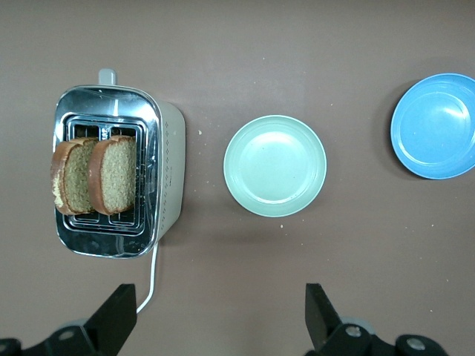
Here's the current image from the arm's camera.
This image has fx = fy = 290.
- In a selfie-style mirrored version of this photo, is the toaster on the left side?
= no
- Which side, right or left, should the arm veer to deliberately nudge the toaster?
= left
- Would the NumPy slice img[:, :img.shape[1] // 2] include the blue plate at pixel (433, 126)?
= no
